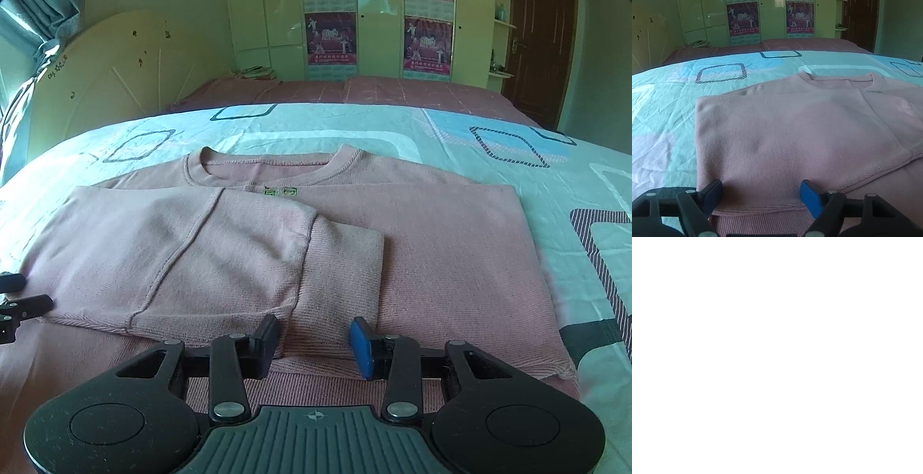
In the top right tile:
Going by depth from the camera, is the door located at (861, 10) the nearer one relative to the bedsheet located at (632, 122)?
no

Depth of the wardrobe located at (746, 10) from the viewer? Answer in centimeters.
Roughly 196.4 centimeters.

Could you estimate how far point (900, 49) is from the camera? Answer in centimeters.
The camera is 243.7 centimeters from point (900, 49).

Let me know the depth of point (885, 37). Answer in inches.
I'd say 108.1 inches.

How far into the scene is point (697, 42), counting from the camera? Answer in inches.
79.0 inches.

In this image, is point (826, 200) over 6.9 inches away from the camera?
no

